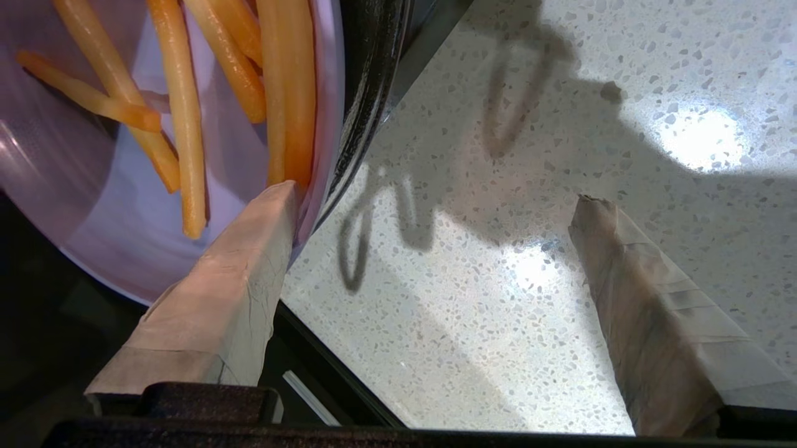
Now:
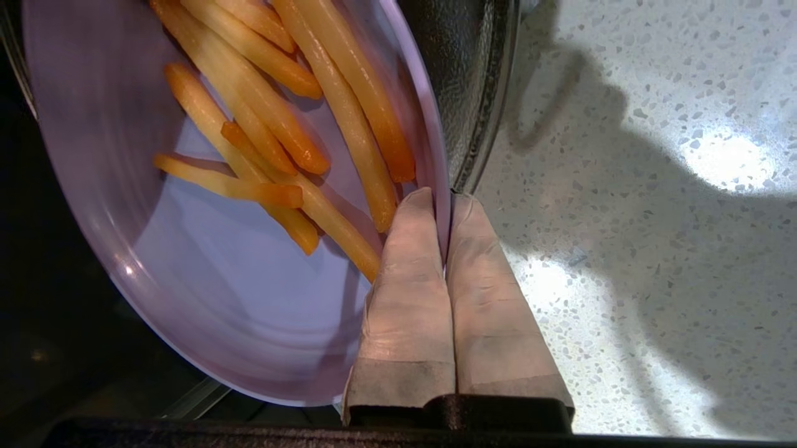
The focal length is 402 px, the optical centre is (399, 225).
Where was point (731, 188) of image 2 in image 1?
[707, 165]
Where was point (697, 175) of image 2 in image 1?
[672, 153]
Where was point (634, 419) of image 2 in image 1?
[610, 406]
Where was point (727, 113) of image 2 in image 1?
[703, 85]
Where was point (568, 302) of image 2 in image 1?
[541, 288]
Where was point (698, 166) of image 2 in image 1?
[674, 143]
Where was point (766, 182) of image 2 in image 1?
[742, 158]
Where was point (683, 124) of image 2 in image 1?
[658, 98]
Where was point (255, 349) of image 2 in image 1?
hidden
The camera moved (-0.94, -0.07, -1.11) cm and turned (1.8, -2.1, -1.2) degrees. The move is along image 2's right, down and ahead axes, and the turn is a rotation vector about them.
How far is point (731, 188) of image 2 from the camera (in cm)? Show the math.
Same point in image 1: (707, 165)
Lens distortion: small
Corrected for the turn = (707, 165) rotated by (-1.8, 2.1, 1.2) degrees = (731, 183)
Disparity in y = 183 - 188 = -5 px, too small to triangulate
Estimated depth ≈ 14.8 cm
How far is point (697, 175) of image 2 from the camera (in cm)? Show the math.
Same point in image 1: (672, 153)
Lens distortion: small
Corrected for the turn = (672, 153) rotated by (-1.8, 2.1, 1.2) degrees = (694, 170)
Disparity in y = 170 - 175 = -5 px, too small to triangulate
Estimated depth ≈ 15.1 cm
